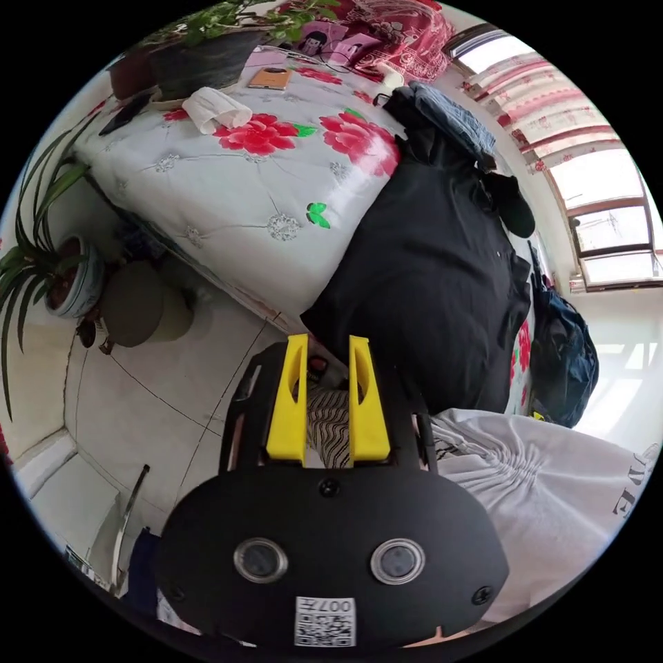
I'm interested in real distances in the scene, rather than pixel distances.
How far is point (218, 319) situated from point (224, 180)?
3.305 ft

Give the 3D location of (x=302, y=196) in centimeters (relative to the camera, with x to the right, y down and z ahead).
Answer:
(-4.4, -19.2, 22.1)

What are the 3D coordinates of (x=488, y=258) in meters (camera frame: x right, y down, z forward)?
(0.450, -0.231, 0.431)

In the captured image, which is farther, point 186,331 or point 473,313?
point 186,331

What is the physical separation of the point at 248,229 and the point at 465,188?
642 millimetres

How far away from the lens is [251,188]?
19.5cm

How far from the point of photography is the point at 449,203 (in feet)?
1.164

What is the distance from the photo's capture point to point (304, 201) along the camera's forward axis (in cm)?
22.2

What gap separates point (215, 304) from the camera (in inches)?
40.14

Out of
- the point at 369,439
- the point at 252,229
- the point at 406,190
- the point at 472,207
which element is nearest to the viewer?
the point at 369,439

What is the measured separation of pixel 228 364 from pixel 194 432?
19.41 inches

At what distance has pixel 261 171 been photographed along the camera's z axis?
0.649 feet

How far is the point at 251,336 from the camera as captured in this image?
1089 mm

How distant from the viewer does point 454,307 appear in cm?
32.6

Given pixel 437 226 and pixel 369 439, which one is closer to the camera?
pixel 369 439

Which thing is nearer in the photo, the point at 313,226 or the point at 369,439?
the point at 369,439

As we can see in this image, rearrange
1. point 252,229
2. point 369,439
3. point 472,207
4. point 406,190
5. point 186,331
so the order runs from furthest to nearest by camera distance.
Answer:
point 186,331
point 472,207
point 406,190
point 252,229
point 369,439

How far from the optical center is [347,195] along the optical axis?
0.825ft

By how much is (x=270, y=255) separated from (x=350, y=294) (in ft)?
0.367

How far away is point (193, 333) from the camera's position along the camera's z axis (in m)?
0.961

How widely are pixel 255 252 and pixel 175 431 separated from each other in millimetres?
1283

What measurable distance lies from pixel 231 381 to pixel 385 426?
1168 millimetres

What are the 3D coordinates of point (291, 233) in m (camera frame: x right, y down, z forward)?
(-0.053, -0.129, 0.216)
